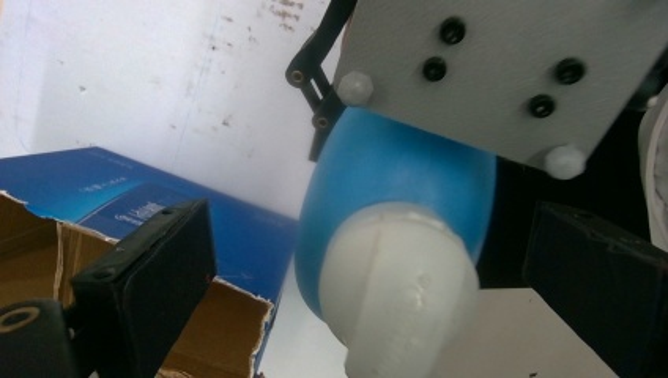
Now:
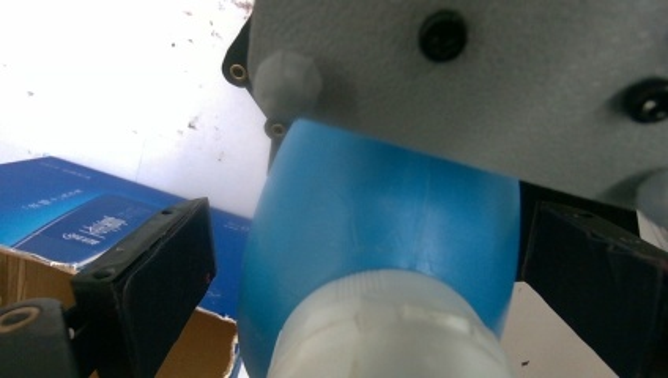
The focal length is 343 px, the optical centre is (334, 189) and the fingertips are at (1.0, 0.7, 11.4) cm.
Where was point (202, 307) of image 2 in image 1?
[237, 287]
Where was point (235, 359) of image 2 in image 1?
[264, 336]
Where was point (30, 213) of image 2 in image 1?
[86, 195]
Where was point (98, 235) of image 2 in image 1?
[144, 218]
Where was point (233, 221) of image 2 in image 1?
[260, 213]
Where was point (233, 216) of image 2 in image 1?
[259, 209]
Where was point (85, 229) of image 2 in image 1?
[133, 212]
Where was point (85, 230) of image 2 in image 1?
[133, 213]
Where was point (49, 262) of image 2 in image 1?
[105, 238]
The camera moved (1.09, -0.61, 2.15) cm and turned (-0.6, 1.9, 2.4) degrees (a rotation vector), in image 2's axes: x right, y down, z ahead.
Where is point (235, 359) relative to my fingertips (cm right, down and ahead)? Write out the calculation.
In image 1: (264, 336)
Lens distortion: small
Corrected for the turn = (264, 336) rotated by (0.6, -1.9, -2.4) degrees = (259, 336)
Disparity in x = 259 - 235 = 24 px
Pixels from centre = 259 - 334 = -75 px
Depth = (focal length * move right - pixels from centre * move ahead) / disparity = (343 * 1.09 - (-75) * 2.15) / 24 = (373.87 - (-161.25)) / 24 = 535.12 / 24 = 22.3 cm
Right of the camera: about -6.5 cm
Down from the camera: about 11.2 cm
From the fingertips = (right, down, depth) - fingertips = (-6.5, 11.2, 22.3) - (1.0, 0.7, 11.4) = (-7.5, 10.5, 10.9) cm
Is that point where the fingertips would close? no
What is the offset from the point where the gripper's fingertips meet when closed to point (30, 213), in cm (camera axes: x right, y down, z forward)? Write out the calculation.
In image 1: (86, 195)
Lens distortion: small
Corrected for the turn = (86, 195) rotated by (0.6, -1.9, -2.4) degrees = (69, 202)
Disparity in x = 69 - 30 = 39 px
Pixels from centre = 69 - 334 = -265 px
Depth = (focal length * move right - pixels from centre * move ahead) / disparity = (343 * 1.09 - (-265) * 2.15) / 39 = (373.87 - (-569.75)) / 39 = 943.62 / 39 = 24.2 cm
Right of the camera: about -21.7 cm
Down from the camera: about 1.7 cm
From the fingertips = (right, down, depth) - fingertips = (-21.7, 1.7, 24.2) - (1.0, 0.7, 11.4) = (-22.7, 1.0, 12.8) cm
Is that point where the fingertips would close? no
